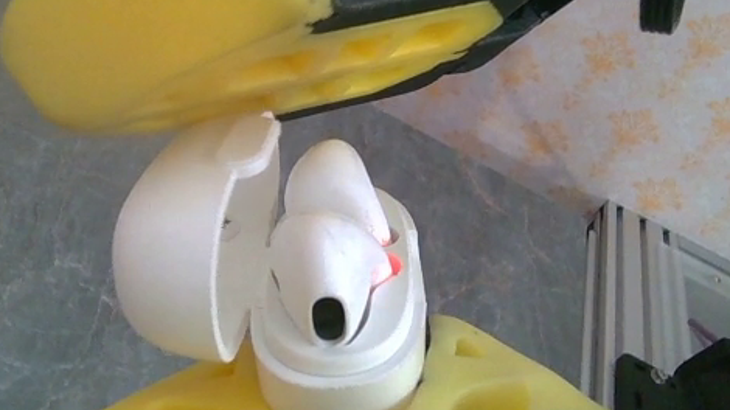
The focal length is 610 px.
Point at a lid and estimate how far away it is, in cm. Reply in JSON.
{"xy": [194, 221], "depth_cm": 6.7}
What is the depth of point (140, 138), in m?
0.551
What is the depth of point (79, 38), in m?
0.070
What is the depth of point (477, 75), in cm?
69.6
